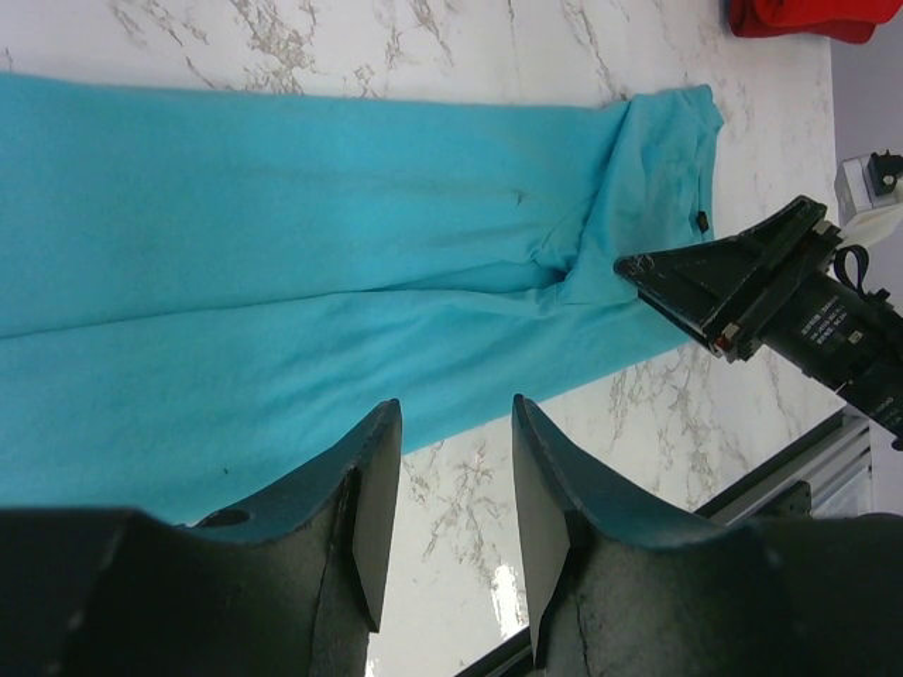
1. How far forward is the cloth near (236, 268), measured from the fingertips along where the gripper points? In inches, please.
4.9 inches
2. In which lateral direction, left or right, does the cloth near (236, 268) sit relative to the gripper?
left
